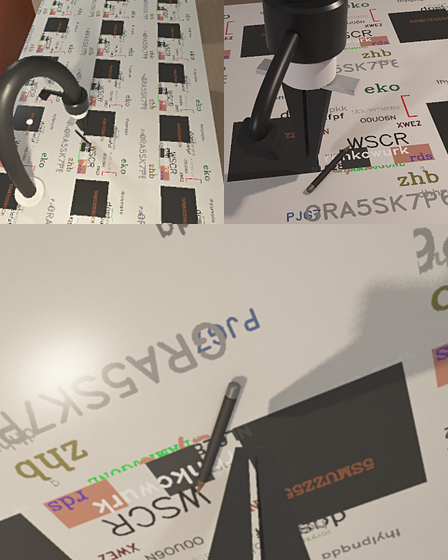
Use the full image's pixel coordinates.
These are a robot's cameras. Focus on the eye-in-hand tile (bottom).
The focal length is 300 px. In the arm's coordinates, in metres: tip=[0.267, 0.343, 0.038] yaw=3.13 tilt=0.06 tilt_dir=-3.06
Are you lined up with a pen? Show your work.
Pen: pixel (218, 432)
Spot straight below the gripper: (247, 425)
Gap right in the image ≈ -0.018 m
Gap up in the image ≈ 0.000 m
Image right, in the arm's axes = (cos(yaw), sin(yaw)) = (cos(3.13), sin(3.13)) = (-1.000, 0.012)
Image up, in the arm's axes = (-sin(yaw), cos(yaw)) = (-0.012, -1.000)
Move = gap right · image right + gap up · image up = -0.018 · (-1.000, 0.012) + 0.000 · (-0.012, -1.000) = (0.018, 0.000) m
Goal = tip + move = (0.267, 0.343) + (0.018, 0.000) = (0.285, 0.343) m
Length of the move = √(0.018² + 0.000²) = 0.018 m
Lined up (within 0.02 m)? 0.018 < 0.02, so yes
